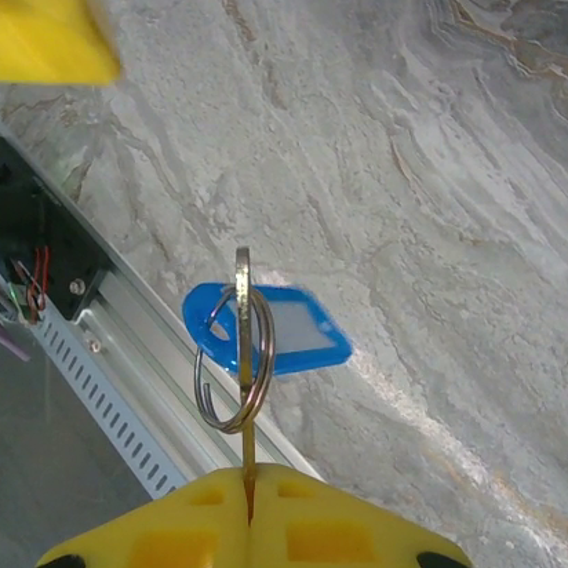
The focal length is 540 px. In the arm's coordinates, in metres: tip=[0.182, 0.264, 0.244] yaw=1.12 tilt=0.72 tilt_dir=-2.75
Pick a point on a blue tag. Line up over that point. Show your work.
Blue tag: pixel (310, 341)
Going straight down, the gripper lands at: (486, 357)
Error right in the picture ≈ 0.000 m
Error up in the picture ≈ 0.025 m
Picture right, in the arm's axes = (cos(yaw), sin(yaw)) = (cos(1.12), sin(1.12)) = (0.436, 0.900)
Picture up, in the arm's axes = (-sin(yaw), cos(yaw)) = (-0.900, 0.436)
Move = error right × picture right + error up × picture up = 0.000 × (0.436, 0.900) + 0.025 × (-0.900, 0.436) = (-0.023, 0.011) m
New position = tip + move = (0.182, 0.264) + (-0.023, 0.011) = (0.159, 0.275) m
Length of the move = √((-0.023)² + 0.011²) = 0.025 m
Already lined up (within 0.02 m)? 0.025 ≥ 0.02, so no
